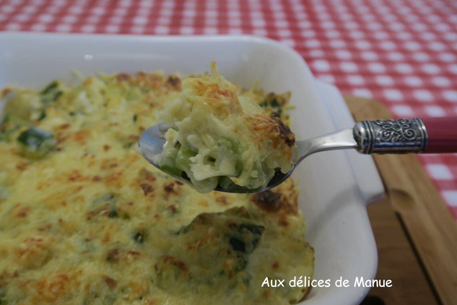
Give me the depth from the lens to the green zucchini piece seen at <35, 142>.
About 26.6 cm
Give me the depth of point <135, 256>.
About 21.8 cm
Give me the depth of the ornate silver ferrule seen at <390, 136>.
About 21.7 cm
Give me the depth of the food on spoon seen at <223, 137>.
About 19.8 cm
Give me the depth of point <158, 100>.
About 30.0 cm
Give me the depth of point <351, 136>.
About 22.6 cm
